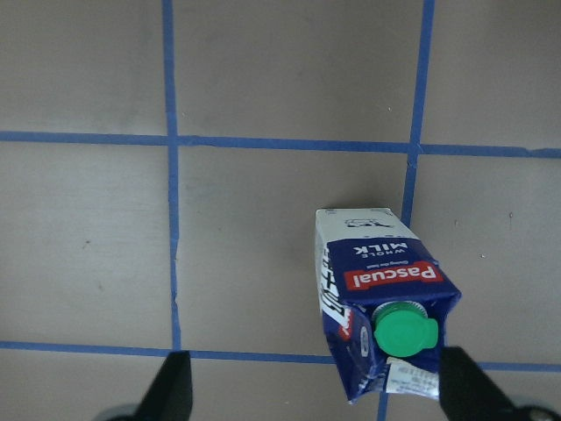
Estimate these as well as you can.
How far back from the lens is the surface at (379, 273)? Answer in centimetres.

25.8 centimeters

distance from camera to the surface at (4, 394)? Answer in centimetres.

48.0 centimeters

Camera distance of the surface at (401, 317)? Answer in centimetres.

23.2 centimeters

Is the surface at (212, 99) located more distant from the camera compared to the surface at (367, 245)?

yes

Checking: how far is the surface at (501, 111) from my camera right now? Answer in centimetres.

38.6 centimeters

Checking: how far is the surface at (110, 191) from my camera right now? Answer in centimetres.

41.5 centimeters

